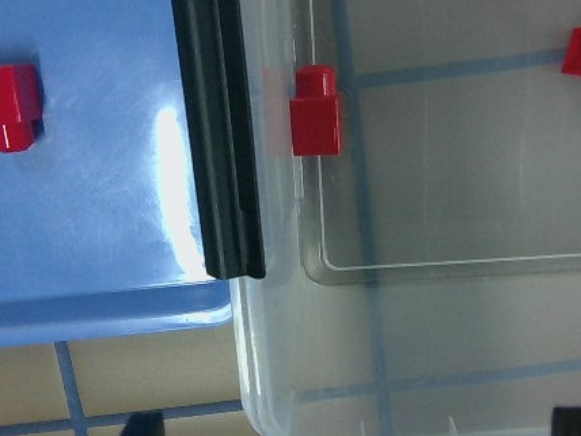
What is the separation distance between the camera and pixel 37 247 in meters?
0.466

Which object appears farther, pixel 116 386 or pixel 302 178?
pixel 116 386

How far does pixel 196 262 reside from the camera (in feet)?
1.533

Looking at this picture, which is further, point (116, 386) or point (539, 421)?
point (116, 386)

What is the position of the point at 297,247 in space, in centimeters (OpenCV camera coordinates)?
(0.5, 2.1, 45.4)

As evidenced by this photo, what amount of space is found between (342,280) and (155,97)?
7.41 inches

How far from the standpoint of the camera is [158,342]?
485 mm

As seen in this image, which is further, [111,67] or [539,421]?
[111,67]

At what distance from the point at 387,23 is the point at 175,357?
11.47 inches

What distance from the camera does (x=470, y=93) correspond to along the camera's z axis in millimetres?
430

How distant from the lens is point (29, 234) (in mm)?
464

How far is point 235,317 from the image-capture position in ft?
0.973

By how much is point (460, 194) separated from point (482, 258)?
0.170ft

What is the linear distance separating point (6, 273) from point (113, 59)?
0.179 meters

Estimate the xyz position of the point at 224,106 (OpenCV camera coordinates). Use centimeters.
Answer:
(-2.7, -4.5, 25.5)

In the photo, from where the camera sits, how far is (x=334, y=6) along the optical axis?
1.367ft

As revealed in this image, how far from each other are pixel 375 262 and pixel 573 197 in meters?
0.149

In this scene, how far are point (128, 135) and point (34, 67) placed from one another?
77 mm

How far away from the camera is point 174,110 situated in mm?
439

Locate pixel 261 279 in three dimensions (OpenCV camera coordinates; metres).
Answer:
(-0.013, 0.027, 0.279)

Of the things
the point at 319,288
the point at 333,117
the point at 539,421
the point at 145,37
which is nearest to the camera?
the point at 539,421

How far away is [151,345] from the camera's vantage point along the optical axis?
19.13 inches

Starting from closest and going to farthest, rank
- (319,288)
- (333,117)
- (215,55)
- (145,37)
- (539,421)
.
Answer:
1. (215,55)
2. (539,421)
3. (333,117)
4. (145,37)
5. (319,288)
